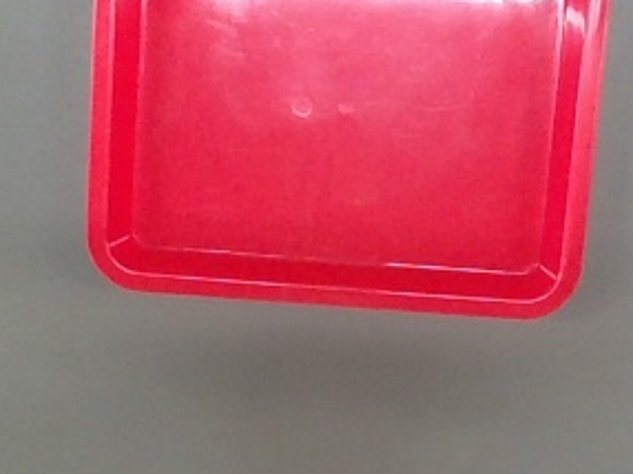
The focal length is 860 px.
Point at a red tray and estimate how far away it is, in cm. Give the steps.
Pixel: (346, 94)
Edge pixels: (94, 86), (593, 121)
Size in the image = √((593 − 94)² + (121 − 86)²) = 500 px
Physical size ≈ 33.0 cm
Depth = focal length × physical size ÷ size in the image = 860 × 33.0 ÷ 500 = 56.8 cm
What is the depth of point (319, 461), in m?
0.621
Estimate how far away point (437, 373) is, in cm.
61.3
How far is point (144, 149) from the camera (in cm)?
59.5
